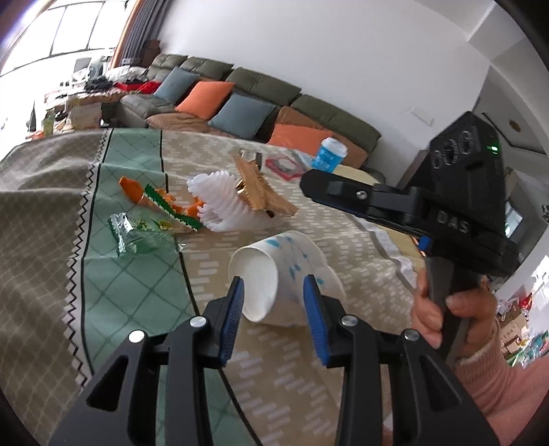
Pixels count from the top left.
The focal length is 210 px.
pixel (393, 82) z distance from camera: 44 in
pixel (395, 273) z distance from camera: 11 in
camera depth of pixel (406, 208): 3 in
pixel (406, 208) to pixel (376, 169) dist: 64 in
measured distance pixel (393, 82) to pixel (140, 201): 69 in
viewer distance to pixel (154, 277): 5 in
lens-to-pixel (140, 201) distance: 7 in
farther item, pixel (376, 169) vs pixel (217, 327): pixel (376, 169)
